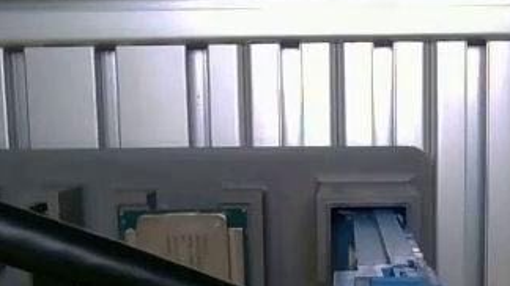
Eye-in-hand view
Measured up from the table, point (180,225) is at 2.3 centimeters.
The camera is 27.1 centimeters above the table.
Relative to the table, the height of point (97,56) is 0.0 centimeters.
